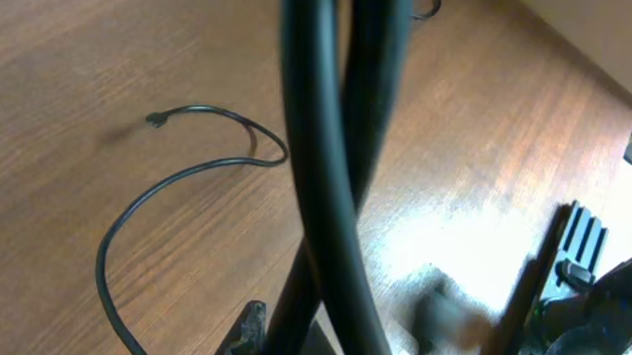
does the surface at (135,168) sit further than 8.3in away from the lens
yes
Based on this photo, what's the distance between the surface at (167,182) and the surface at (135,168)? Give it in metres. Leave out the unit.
0.035
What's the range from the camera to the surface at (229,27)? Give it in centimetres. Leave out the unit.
54.5
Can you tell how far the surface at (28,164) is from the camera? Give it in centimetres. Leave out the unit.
38.7
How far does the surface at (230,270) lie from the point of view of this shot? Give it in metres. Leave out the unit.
0.417
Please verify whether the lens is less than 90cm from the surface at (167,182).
yes
